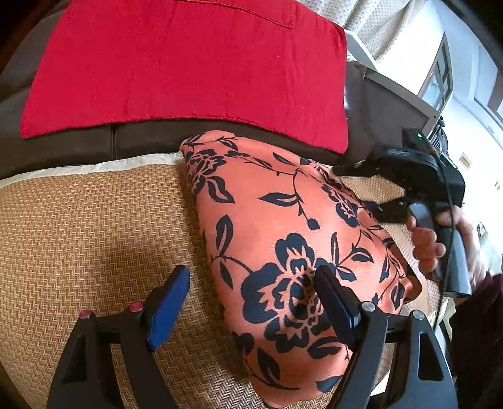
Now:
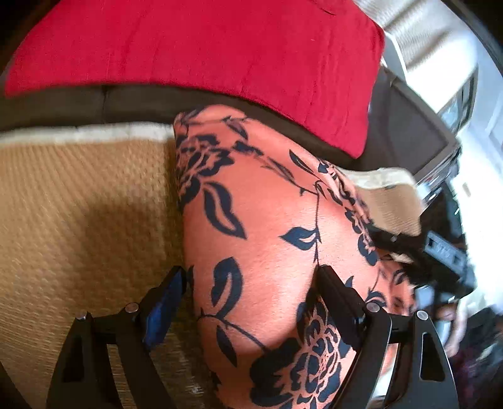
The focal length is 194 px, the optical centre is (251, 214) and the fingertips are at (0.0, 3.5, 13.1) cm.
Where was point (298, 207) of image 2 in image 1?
[276, 182]
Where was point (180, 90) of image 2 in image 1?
[176, 121]
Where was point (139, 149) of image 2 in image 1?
[153, 172]
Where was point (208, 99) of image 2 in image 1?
[200, 125]
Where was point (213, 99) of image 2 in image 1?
[204, 125]
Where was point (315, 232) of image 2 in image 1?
[293, 196]
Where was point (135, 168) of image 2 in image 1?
[153, 186]
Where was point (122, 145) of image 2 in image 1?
[138, 170]
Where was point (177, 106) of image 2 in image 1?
[176, 136]
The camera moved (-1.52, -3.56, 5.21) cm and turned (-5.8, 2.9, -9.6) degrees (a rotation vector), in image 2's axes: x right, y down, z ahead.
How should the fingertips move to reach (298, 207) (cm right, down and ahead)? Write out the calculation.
Same point in image 1: (276, 182)
Lens distortion: small
Without the rotation = (276, 182) rotated by (5.8, -2.9, 9.6) degrees = (273, 166)
Parallax in y = 166 - 207 = -41 px
Pixels from centre = 166 - 214 = -48 px
Depth = (focal length · move down - pixels from centre · move ahead) / parallax = (194 · (-3.56) - (-48) · 5.21) / (-41) = (-690.64 - (-250.08)) / (-41) = -440.56 / (-41) = 10.7 cm
Right of the camera = (x - centre x) · depth / focal length = (298 - 251) · 10.7 / 194 = 2.6 cm
Down from the camera = (y - centre y) · depth / focal length = (207 - 214) · 10.7 / 194 = -0.4 cm
From the fingertips = (right, down, depth) - fingertips = (2.6, -0.4, 10.7) - (0.0, 3.5, 13.1) = (2.6, -3.9, -2.4) cm
Would closing now pinch that exact spot? no
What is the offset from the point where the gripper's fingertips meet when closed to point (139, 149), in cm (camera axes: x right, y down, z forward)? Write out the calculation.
Same point in image 1: (153, 172)
Lens distortion: too large to triangulate
Depth by eye ≈ 17.0 cm
Right of the camera ≈ -11.7 cm
Down from the camera ≈ -6.7 cm
From the fingertips = (right, down, depth) - fingertips = (-11.7, -6.7, 17.0) - (0.0, 3.5, 13.1) = (-11.7, -10.2, 3.9) cm
Would closing now pinch that exact spot? no
